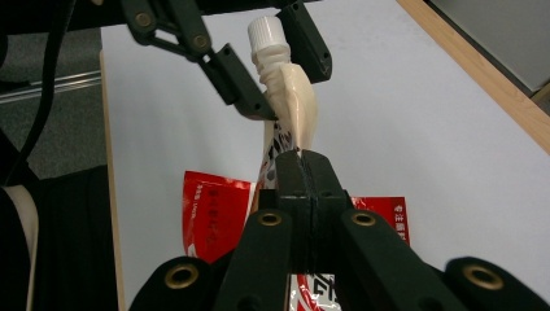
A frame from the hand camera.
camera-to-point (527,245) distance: 284 mm
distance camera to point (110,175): 296 mm
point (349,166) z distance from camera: 320 mm
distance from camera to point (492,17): 1272 mm
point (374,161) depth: 326 mm
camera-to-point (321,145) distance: 333 mm
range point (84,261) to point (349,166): 326 mm
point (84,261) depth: 326 mm
